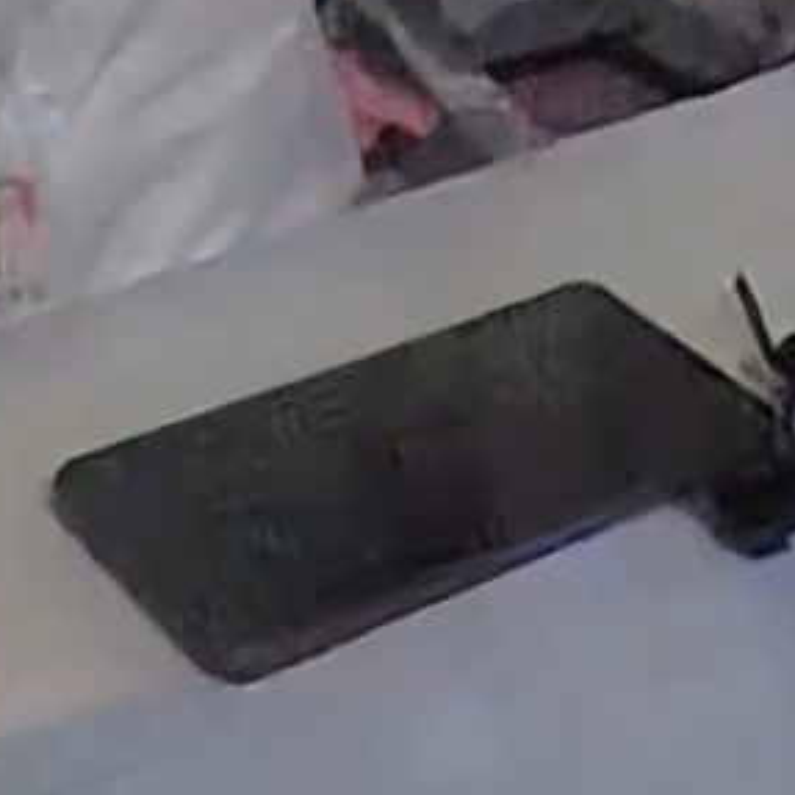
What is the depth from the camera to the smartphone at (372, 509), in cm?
49.9
